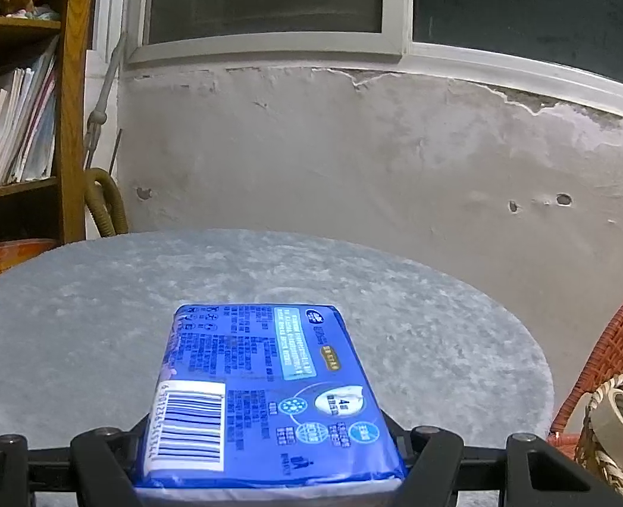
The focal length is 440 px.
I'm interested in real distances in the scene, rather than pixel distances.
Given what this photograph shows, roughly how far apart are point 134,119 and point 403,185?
808mm

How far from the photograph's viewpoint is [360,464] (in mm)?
87

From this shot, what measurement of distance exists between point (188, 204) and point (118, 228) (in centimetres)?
27.5

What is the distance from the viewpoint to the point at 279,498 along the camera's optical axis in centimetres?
7.8

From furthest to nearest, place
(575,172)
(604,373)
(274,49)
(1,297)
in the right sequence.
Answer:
1. (274,49)
2. (575,172)
3. (604,373)
4. (1,297)

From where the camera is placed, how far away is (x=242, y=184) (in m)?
1.134

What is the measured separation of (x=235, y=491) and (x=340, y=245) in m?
0.609

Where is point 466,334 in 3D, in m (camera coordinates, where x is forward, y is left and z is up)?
(0.406, -0.151, -0.074)

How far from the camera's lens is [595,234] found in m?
0.832

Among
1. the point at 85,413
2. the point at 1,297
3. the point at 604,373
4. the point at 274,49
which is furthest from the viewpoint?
the point at 274,49

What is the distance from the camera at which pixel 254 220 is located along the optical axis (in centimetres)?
114.3

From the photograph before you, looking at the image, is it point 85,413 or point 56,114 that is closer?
point 85,413

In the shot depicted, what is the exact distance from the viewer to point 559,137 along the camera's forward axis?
2.732ft

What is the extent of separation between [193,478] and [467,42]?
108.5cm

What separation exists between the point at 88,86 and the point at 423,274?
1.095 m

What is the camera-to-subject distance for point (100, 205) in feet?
3.849

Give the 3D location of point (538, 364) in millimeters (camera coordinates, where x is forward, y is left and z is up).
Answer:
(349, -205, -91)

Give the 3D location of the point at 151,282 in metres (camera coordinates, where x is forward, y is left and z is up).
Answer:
(0.458, 0.173, -0.029)

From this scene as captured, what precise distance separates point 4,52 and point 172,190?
24.51 inches

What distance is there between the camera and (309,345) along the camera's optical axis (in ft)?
0.429

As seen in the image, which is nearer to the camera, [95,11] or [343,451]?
[343,451]

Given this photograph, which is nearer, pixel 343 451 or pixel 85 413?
pixel 343 451

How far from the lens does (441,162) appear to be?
0.944 m
